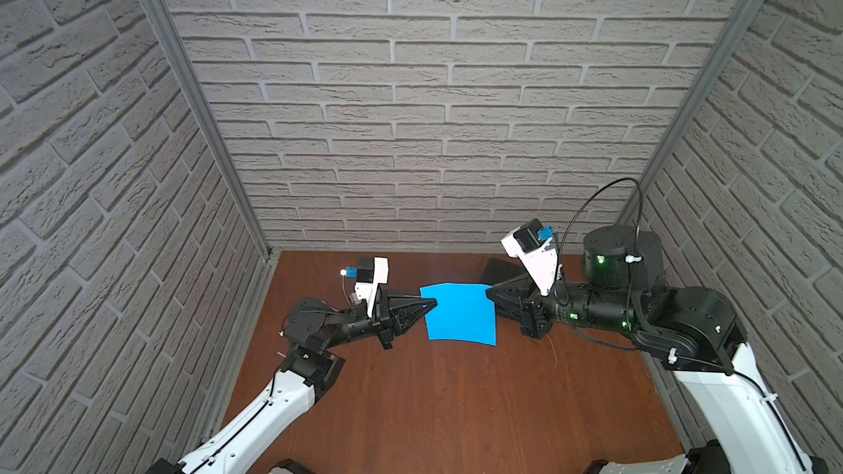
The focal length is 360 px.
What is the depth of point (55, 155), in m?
0.53
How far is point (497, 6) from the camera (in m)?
0.73
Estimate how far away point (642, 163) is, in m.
1.01
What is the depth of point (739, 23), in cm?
73.1
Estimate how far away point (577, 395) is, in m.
0.92
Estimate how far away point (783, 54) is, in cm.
65.6
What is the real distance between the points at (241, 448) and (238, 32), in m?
0.83
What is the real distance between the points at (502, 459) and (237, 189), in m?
1.02
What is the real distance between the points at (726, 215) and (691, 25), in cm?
41.1
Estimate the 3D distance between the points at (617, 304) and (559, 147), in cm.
71.6
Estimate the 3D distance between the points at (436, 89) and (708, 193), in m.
0.68
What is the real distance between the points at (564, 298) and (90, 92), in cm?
80.8
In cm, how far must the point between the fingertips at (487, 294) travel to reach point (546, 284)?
10.4
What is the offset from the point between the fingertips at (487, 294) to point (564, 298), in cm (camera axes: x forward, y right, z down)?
-10.6, 7.6, 0.3
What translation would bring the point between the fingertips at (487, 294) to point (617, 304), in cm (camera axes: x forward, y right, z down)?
-14.5, 12.0, 0.8
